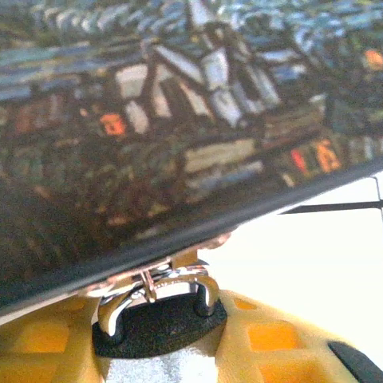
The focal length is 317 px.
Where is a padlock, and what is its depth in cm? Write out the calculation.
Location: (159, 317)
Edges: (93, 328), (217, 294)
Size in the image = √((217 - 93)² + (328 - 294)²) = 129 px
True size ≈ 2.9 cm
Depth = focal length · true size / size in the image = 317 · 2.9 / 129 = 7.1 cm
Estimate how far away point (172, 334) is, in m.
0.069
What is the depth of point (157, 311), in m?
0.071
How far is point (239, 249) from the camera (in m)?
0.133
